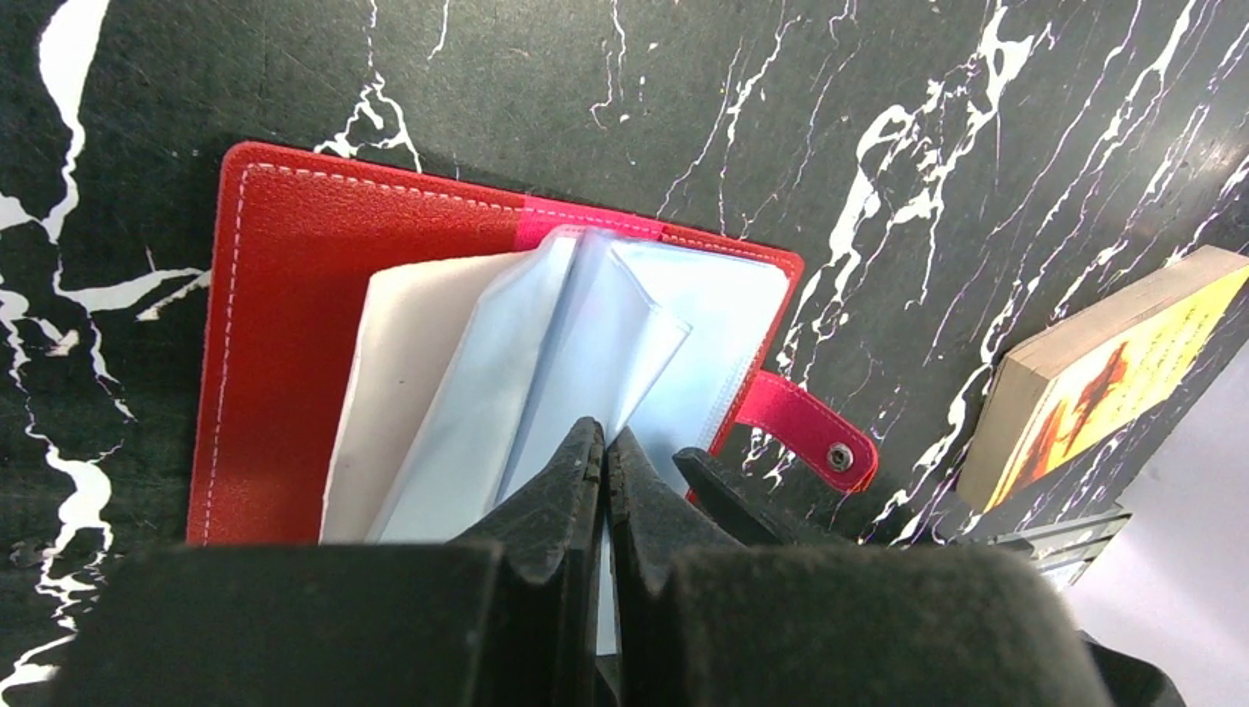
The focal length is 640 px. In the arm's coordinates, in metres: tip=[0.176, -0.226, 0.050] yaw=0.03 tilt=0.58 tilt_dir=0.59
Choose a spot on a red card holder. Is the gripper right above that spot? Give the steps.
Red card holder: at (327, 220)
Going straight down, the gripper lands at: (577, 405)
Error right in the picture ≈ -0.045 m
Error up in the picture ≈ 0.050 m
Picture right, in the arm's axes = (cos(yaw), sin(yaw)) = (cos(0.03), sin(0.03)) = (1.000, 0.030)
Picture up, in the arm's axes = (-sin(yaw), cos(yaw)) = (-0.030, 1.000)
Move = error right × picture right + error up × picture up = -0.045 × (1.000, 0.030) + 0.050 × (-0.030, 1.000) = (-0.046, 0.049) m
Goal = tip + move = (0.176, -0.226) + (-0.046, 0.049) = (0.130, -0.177) m
Distance to move = √((-0.046)² + 0.049²) = 0.067 m
Lined up (within 0.02 m)? 0.067 ≥ 0.02, so no
